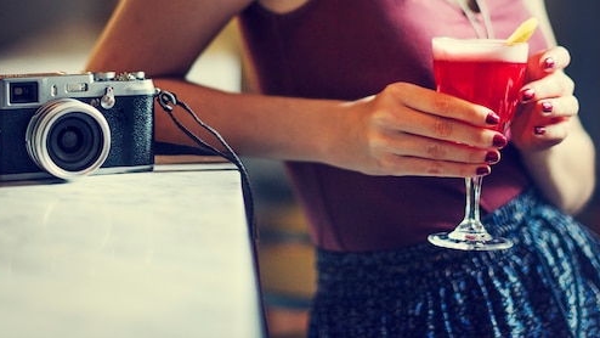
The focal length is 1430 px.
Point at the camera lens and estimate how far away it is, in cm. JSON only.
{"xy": [68, 139], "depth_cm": 105.6}
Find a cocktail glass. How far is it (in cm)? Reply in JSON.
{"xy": [490, 91], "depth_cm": 115.4}
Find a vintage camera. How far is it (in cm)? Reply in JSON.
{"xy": [66, 125], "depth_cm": 105.7}
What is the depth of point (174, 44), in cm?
126.0
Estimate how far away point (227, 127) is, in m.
1.23
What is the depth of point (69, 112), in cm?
105.4
